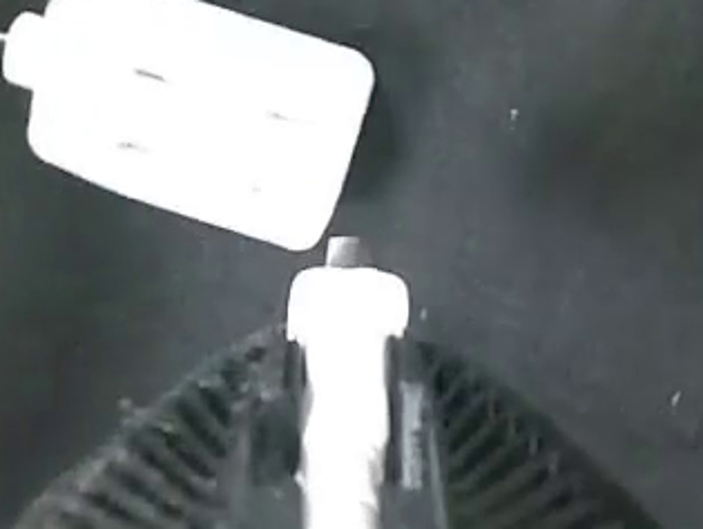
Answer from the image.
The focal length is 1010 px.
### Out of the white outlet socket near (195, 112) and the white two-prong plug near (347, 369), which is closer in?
The white two-prong plug.

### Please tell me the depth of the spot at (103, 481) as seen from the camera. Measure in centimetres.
10.3 cm.

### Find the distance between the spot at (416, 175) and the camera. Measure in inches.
6.8 in.

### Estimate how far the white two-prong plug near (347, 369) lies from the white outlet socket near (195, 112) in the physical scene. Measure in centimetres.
4.9 cm.

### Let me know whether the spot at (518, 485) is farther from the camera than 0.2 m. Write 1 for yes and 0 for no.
0

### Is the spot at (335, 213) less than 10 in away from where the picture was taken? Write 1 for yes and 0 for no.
1

